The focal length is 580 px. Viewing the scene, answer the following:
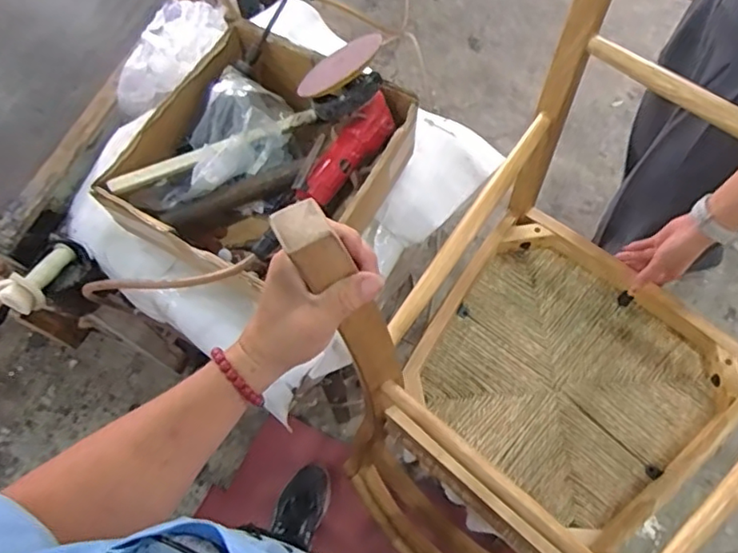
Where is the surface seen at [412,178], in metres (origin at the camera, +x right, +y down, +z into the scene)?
(0.063, -0.141, 0.841)

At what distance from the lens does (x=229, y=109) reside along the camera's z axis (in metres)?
0.770

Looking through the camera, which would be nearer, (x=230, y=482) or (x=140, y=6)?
(x=140, y=6)

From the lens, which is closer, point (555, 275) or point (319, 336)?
point (319, 336)

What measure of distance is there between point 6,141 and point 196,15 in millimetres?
347

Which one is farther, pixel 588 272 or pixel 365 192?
pixel 588 272

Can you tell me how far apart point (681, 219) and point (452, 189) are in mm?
316

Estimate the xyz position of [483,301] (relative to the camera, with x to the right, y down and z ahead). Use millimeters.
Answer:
(183, 40, 927)

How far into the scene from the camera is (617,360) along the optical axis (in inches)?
34.51

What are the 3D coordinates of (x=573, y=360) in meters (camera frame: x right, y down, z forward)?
(0.312, 0.128, 0.882)

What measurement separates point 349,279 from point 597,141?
4.989ft

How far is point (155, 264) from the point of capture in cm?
80.9

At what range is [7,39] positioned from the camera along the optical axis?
99.9 centimetres

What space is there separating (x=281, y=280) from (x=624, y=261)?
0.664 m

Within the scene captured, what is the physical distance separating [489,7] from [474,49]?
192 millimetres

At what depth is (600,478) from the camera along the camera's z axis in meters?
0.805

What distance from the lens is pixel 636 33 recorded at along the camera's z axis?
1.800 metres

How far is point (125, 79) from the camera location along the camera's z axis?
2.900 ft

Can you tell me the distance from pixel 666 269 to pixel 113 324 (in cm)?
99.7

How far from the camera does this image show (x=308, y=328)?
41.0cm

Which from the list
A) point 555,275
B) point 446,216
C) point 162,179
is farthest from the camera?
point 555,275

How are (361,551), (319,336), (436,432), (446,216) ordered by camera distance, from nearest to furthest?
(319,336)
(436,432)
(446,216)
(361,551)

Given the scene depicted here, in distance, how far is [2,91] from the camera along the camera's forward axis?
3.082 ft
